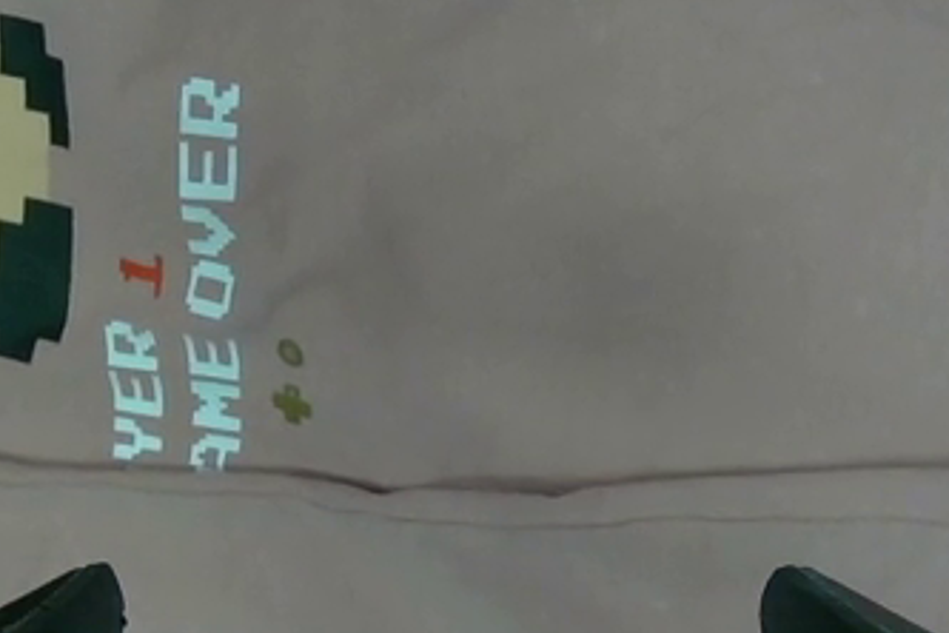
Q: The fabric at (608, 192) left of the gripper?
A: No
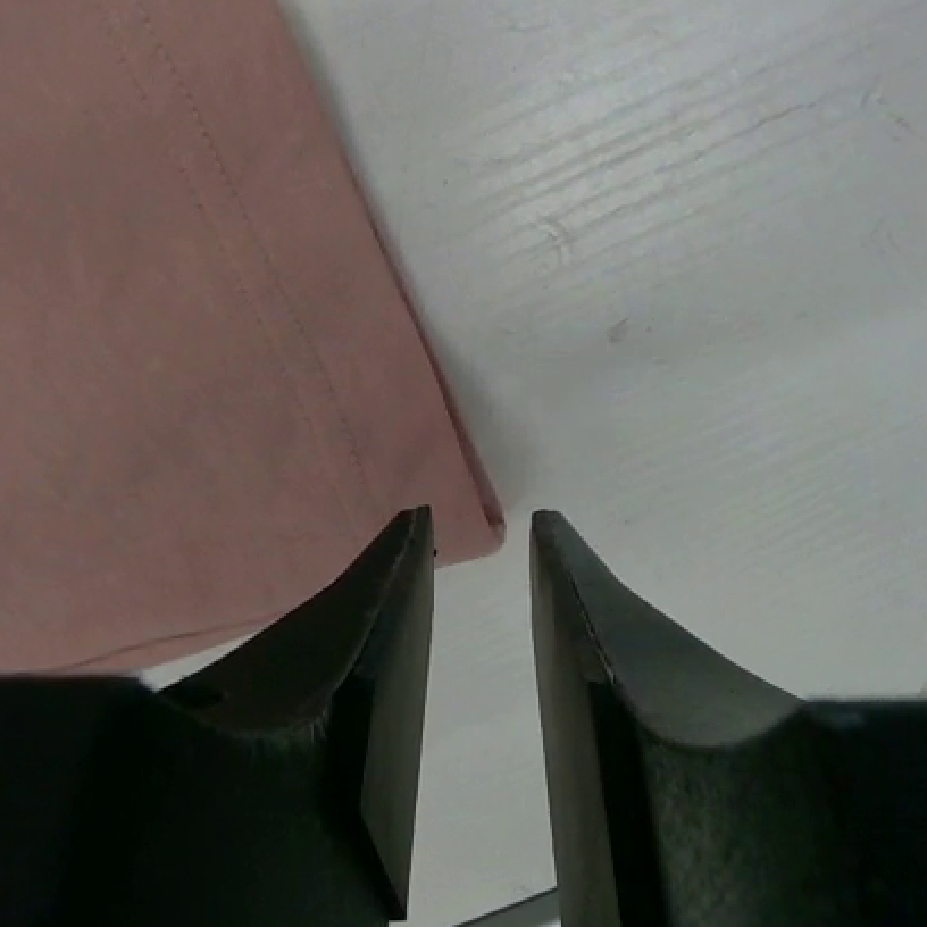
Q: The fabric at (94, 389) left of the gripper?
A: Yes
